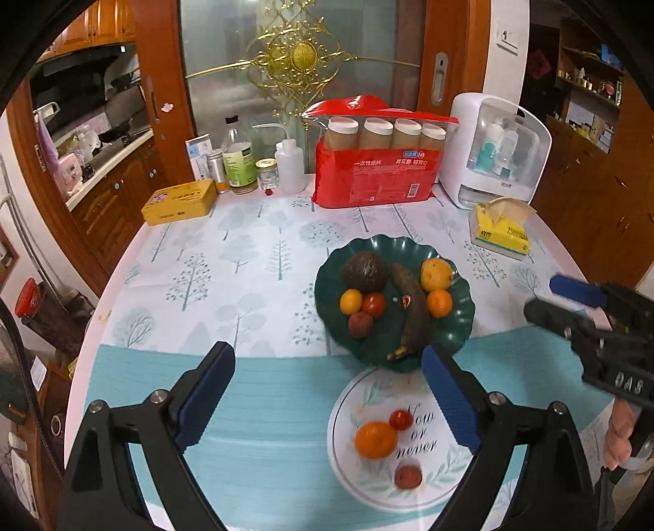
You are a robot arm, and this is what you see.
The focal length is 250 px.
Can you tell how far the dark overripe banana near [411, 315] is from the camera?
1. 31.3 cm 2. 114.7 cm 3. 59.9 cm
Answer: 1. 31.3 cm
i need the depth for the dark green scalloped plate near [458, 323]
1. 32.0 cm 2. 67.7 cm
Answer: 1. 32.0 cm
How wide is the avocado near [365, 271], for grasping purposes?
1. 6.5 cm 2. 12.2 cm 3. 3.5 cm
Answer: 1. 6.5 cm
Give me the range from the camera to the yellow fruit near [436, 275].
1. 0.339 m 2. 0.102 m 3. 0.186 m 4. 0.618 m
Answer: 1. 0.339 m
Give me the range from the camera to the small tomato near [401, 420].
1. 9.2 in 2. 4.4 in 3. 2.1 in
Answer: 1. 9.2 in
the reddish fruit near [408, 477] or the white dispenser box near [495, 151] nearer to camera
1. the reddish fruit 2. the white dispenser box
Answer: 1. the reddish fruit
